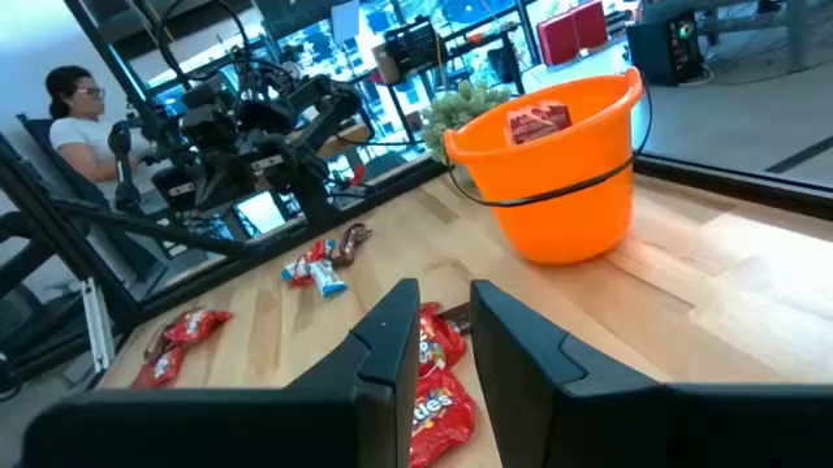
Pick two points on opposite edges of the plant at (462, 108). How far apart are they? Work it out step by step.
True size ≈ 11.6 cm
Endpoints: (427, 144), (485, 86)
Size in pixels = √((485 − 427)² + (144 − 86)²) = 82 px
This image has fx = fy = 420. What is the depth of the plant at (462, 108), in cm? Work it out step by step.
Depth = focal length × true size ÷ size in pixels = 420 × 11.6 ÷ 82 = 59.4 cm
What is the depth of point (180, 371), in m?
0.509
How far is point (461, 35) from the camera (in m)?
3.563
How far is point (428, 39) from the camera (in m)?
3.337
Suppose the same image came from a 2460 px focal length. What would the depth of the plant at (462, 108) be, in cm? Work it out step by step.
Depth = focal length × true size ÷ size in pixels = 2460 × 11.6 ÷ 82 = 348.0 cm
